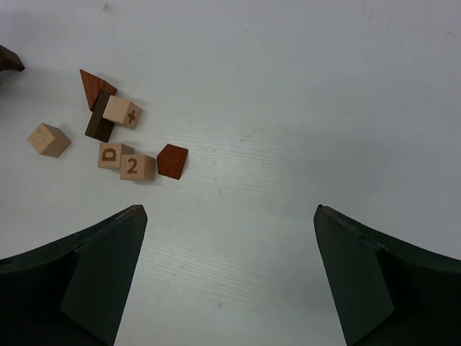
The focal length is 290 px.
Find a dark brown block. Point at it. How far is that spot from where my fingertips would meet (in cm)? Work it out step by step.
Where the fingertips would meet: pixel (228, 211), depth ≈ 14.9 cm
Dark brown block: pixel (171, 158), depth ≈ 33.7 cm
Forward = object depth - fingertip depth = 33.7 - 14.9 = 18.8 cm
Right of the fingertips ≈ -6.7 cm
Down from the fingertips ≈ -3.7 cm
Straight-line distance = √(forward² + right² + down²) = √(18.8² + (-6.7)² + (-3.7)²) = 20.3 cm
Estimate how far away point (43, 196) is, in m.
0.379
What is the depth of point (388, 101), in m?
0.323
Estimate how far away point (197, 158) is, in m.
0.351
